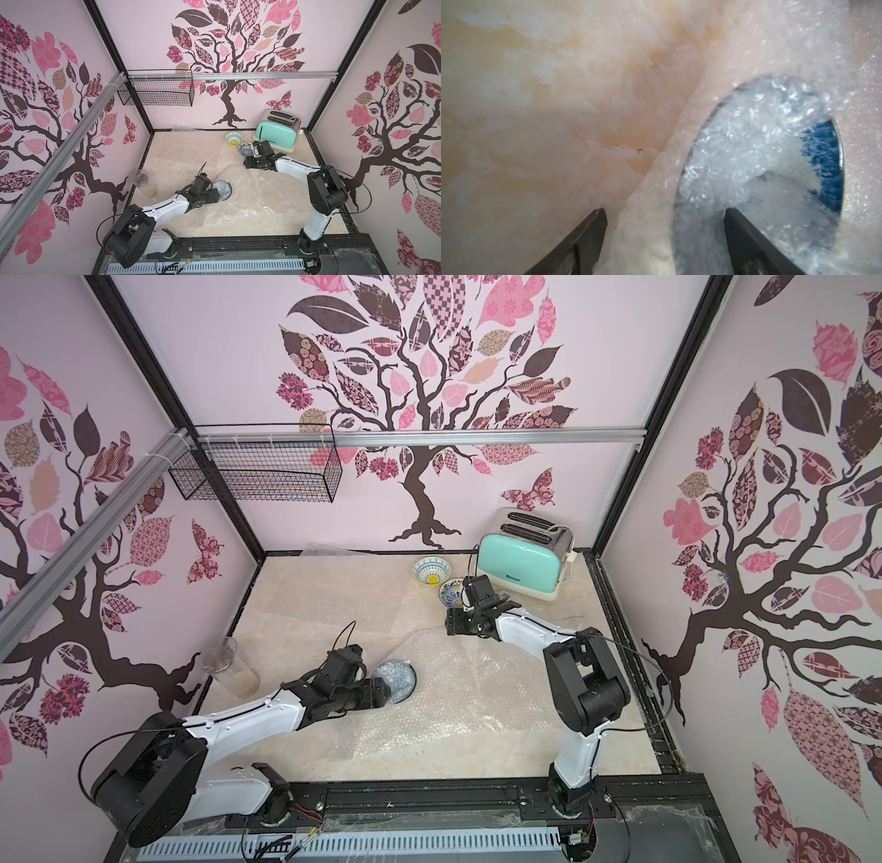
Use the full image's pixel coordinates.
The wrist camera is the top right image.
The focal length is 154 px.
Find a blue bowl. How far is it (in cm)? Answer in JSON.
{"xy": [827, 155], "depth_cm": 9.3}
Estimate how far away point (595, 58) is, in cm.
9.5
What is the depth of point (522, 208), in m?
0.082
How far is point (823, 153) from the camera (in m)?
0.093
